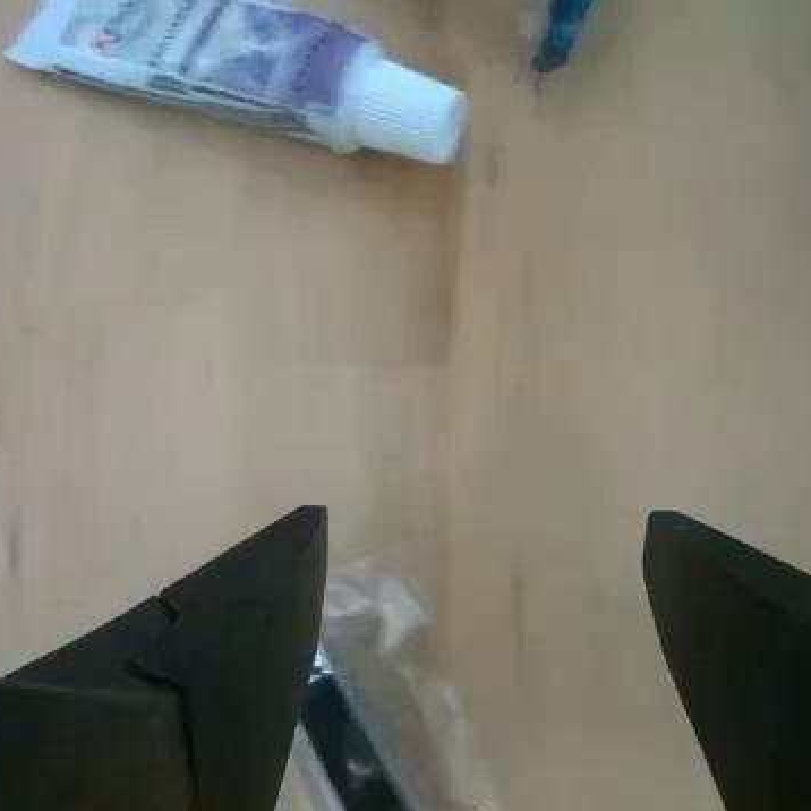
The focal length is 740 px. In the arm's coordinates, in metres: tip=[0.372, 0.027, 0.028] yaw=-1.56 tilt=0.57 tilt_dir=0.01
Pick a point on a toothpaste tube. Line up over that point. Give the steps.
Toothpaste tube: at (238, 57)
Where the gripper would land: (483, 542)
Error right in the image ≈ -0.050 m
Error up in the image ≈ 0.095 m
Image right, in the arm's axes = (cos(yaw), sin(yaw)) = (cos(-1.56), sin(-1.56)) = (0.011, -1.000)
Image up, in the arm's axes = (-sin(yaw), cos(yaw)) = (1.000, 0.011)
Move = error right · image right + error up · image up = -0.050 · (0.011, -1.000) + 0.095 · (1.000, 0.011) = (0.094, 0.051) m
Target = tip + move = (0.372, 0.027) + (0.094, 0.051) = (0.466, 0.078) m
Distance to move = √(0.094² + 0.051²) = 0.107 m
Lined up to begin with (within 0.02 m)? 0.107 ≥ 0.02, so no
